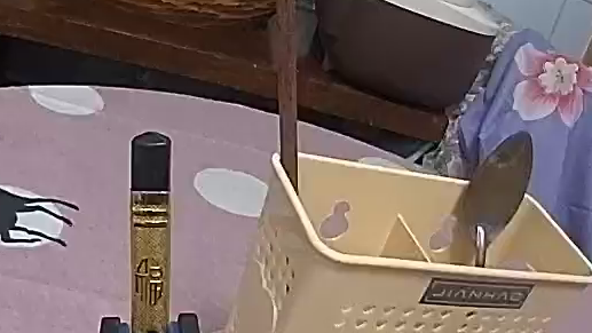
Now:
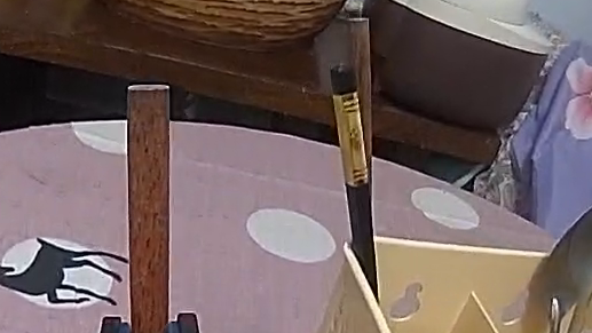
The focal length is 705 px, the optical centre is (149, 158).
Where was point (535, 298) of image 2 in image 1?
[460, 225]
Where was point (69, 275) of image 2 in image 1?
[22, 218]
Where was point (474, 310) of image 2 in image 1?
[401, 231]
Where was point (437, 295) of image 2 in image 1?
[365, 217]
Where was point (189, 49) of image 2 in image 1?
[145, 25]
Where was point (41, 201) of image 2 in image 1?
out of view
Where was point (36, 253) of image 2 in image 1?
out of view
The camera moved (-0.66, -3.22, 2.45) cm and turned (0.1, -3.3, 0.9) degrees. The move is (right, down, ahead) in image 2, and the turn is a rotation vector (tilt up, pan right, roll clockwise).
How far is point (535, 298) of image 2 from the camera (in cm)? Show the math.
In image 1: (460, 225)
Lens distortion: too large to triangulate
Depth by eye ~ 27.2 cm
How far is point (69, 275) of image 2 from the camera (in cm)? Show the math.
In image 1: (22, 218)
Lens distortion: small
Corrected for the turn = (22, 218) rotated by (-0.1, 3.3, -0.9) degrees = (64, 220)
Disparity in y = 220 - 275 = -55 px
Pixels from centre = 220 - 158 = 62 px
Depth = (focal length * move down - pixels from centre * move ahead) / disparity = (705 * (-3.22) - 62 * 2.45) / (-55) = (-2270.1 - 151.9) / (-55) = -2422 / (-55) = 44.0 cm
